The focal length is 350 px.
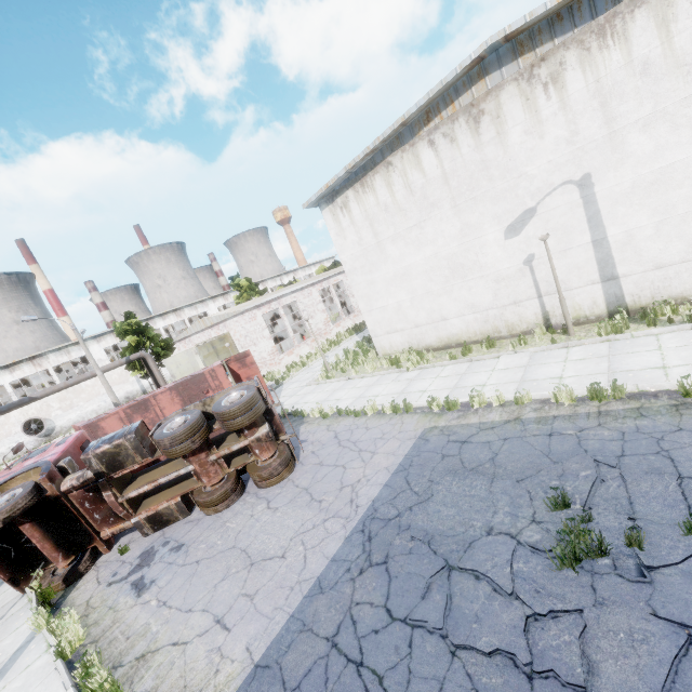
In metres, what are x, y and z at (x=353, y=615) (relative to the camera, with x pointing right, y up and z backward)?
(0.10, -3.92, -5.02)

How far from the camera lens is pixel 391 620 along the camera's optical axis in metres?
4.74

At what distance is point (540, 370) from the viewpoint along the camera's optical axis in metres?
9.79

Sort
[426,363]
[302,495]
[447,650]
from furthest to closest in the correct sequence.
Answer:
[426,363], [302,495], [447,650]

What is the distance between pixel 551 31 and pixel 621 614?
12923 mm

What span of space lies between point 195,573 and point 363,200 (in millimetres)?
13501

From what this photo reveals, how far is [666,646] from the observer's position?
3.39 meters

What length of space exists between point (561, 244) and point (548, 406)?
5.95m

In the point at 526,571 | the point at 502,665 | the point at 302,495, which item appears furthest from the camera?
the point at 302,495

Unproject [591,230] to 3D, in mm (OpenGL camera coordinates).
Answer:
(7448, 3487, -10477)

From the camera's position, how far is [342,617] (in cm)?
506

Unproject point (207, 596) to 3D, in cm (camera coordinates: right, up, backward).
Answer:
(-264, -475, -657)

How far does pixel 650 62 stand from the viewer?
855 centimetres

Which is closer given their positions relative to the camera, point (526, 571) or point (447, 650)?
point (447, 650)

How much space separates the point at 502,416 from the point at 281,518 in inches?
226

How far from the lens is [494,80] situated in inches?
410

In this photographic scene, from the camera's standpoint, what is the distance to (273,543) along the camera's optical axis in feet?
23.9

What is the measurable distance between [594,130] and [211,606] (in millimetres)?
14591

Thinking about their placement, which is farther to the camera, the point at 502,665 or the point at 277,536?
the point at 277,536

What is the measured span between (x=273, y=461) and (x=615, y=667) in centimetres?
784

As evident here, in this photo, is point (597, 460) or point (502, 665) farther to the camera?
point (597, 460)

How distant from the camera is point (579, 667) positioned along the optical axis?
349cm

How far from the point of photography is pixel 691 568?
3896 millimetres
